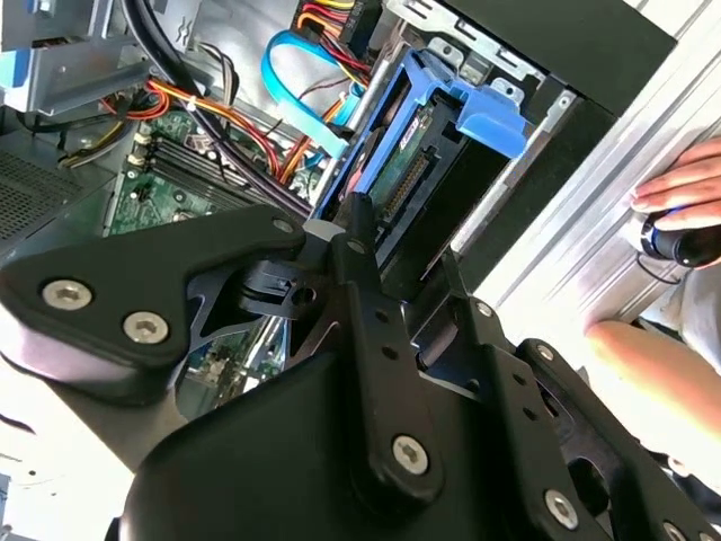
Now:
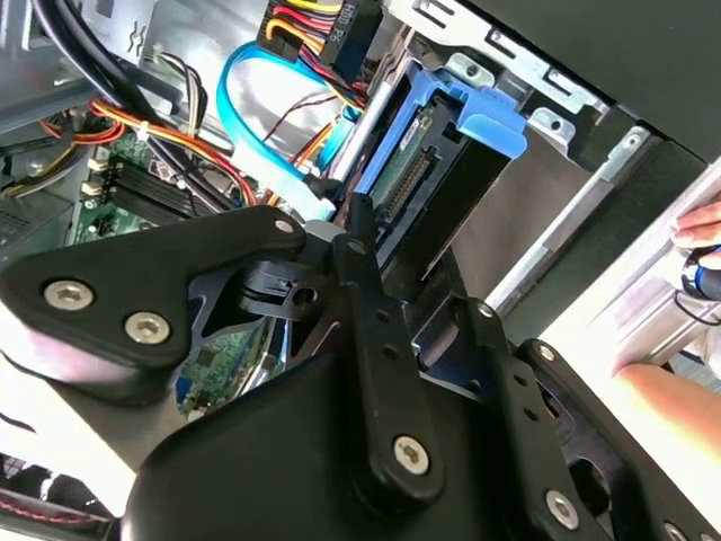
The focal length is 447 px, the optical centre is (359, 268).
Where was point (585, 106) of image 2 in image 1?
[527, 75]
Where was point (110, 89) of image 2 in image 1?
[166, 69]
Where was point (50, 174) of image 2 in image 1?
[100, 147]
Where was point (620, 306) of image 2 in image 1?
[589, 268]
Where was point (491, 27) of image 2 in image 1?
[458, 18]
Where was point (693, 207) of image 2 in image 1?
[648, 178]
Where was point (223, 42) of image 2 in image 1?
[249, 35]
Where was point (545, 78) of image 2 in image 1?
[498, 54]
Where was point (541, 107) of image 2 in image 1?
[498, 77]
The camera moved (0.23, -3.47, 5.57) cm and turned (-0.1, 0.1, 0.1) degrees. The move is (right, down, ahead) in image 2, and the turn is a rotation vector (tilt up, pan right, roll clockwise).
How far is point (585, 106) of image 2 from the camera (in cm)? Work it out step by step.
Same point in image 1: (527, 75)
Lens distortion: small
With the camera's turn undone = (527, 75) rotated by (0.1, -0.1, -0.1) degrees = (526, 74)
Disparity in x = 526 - 585 = -59 px
Pixels from centre = 526 - 359 = 167 px
Depth = (focal length × move right - pixels from centre × move ahead) / disparity = (447 × 0.23 - 167 × 5.57) / (-59) = (102.81 - 930.19) / (-59) = -827.38 / (-59) = 14.0 cm
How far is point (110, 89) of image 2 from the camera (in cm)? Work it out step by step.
Same point in image 1: (166, 69)
Lens distortion: small
With the camera's turn undone = (166, 69) rotated by (0.1, -0.1, -0.1) degrees = (165, 68)
Disparity in x = 165 - 110 = 55 px
Pixels from centre = 165 - 359 = -194 px
Depth = (focal length × move right - pixels from centre × move ahead) / disparity = (447 × 0.23 - (-194) × 5.57) / 55 = (102.81 - (-1080.58)) / 55 = 1183.39 / 55 = 21.5 cm
